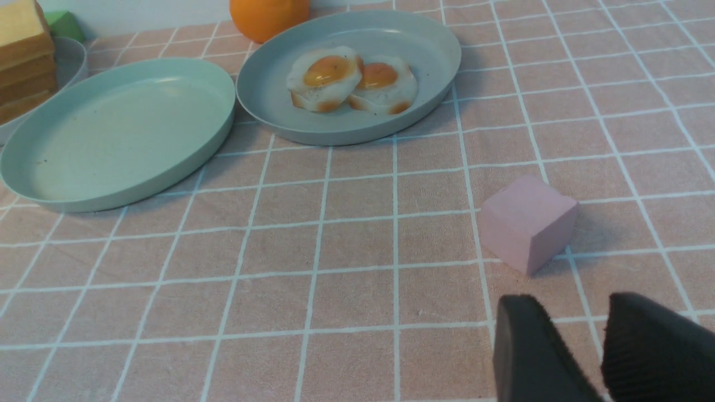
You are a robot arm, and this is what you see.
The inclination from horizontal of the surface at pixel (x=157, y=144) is 1°.
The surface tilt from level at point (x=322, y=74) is 18°.
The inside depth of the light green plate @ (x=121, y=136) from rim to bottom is 2 centimeters.
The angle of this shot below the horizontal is 44°.
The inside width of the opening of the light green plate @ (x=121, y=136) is 18 centimeters.
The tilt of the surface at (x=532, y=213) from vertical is 89°.
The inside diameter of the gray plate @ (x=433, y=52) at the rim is 18 centimeters.
